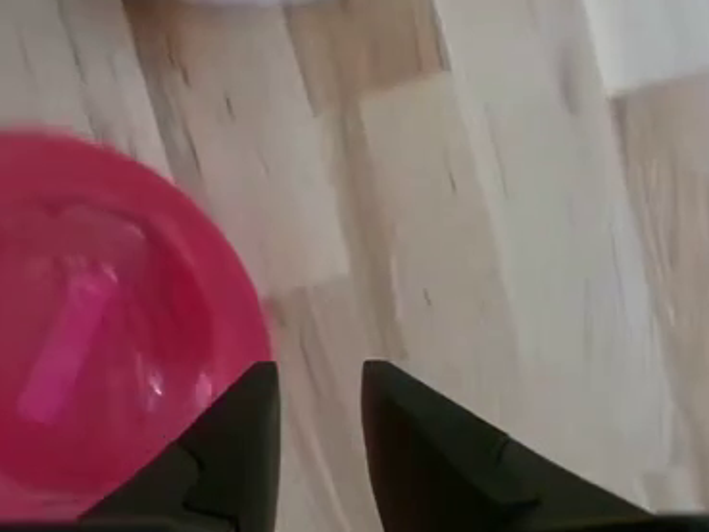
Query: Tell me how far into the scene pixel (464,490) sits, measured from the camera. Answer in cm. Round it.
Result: 7
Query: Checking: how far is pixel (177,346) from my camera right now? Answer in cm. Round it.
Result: 18
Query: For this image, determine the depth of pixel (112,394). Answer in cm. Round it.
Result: 18
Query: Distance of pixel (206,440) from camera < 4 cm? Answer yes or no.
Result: no
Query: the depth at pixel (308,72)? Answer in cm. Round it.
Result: 19
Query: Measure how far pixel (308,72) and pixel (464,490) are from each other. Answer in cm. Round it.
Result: 15
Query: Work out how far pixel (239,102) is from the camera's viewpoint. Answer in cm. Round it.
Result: 18
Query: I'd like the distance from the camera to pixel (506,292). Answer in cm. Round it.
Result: 20
